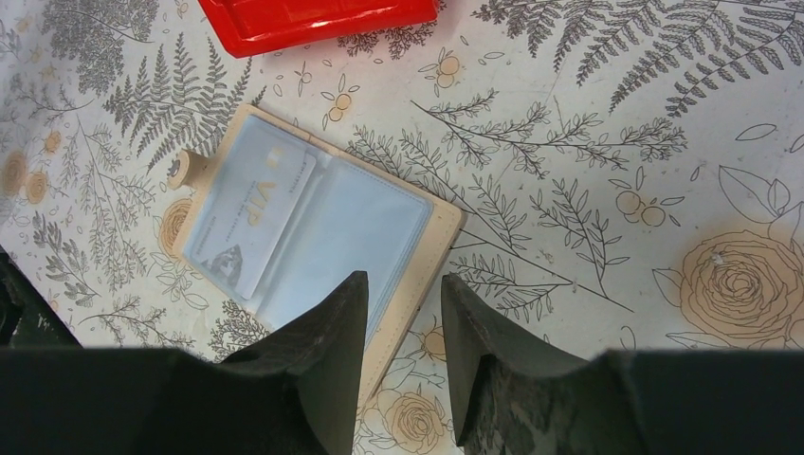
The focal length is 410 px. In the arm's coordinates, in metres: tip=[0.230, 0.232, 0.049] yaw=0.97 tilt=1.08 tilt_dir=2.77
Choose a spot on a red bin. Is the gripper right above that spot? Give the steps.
Red bin: at (261, 26)
Spot straight below the gripper: (443, 285)
Error right in the picture ≈ -0.082 m
Error up in the picture ≈ 0.133 m
Picture right, in the arm's axes = (cos(yaw), sin(yaw)) = (cos(0.97), sin(0.97)) = (0.565, 0.825)
Picture up, in the arm's axes = (-sin(yaw), cos(yaw)) = (-0.825, 0.565)
Move = error right × picture right + error up × picture up = -0.082 × (0.565, 0.825) + 0.133 × (-0.825, 0.565) = (-0.156, 0.007) m
Goal = tip + move = (0.230, 0.232) + (-0.156, 0.007) = (0.074, 0.239) m
Distance to move = √((-0.156)² + 0.007²) = 0.156 m
Lined up (within 0.02 m)? 0.156 ≥ 0.02, so no
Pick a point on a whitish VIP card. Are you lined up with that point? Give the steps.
Whitish VIP card: at (261, 180)
Spot straight below the gripper: (443, 285)
Error right in the picture ≈ -0.103 m
Error up in the picture ≈ 0.060 m
Picture right, in the arm's axes = (cos(yaw), sin(yaw)) = (cos(0.97), sin(0.97)) = (0.565, 0.825)
Picture up, in the arm's axes = (-sin(yaw), cos(yaw)) = (-0.825, 0.565)
Move = error right × picture right + error up × picture up = -0.103 × (0.565, 0.825) + 0.060 × (-0.825, 0.565) = (-0.108, -0.051) m
Goal = tip + move = (0.230, 0.232) + (-0.108, -0.051) = (0.122, 0.181) m
Distance to move = √((-0.108)² + (-0.051)²) = 0.119 m
Lined up (within 0.02 m)? 0.119 ≥ 0.02, so no
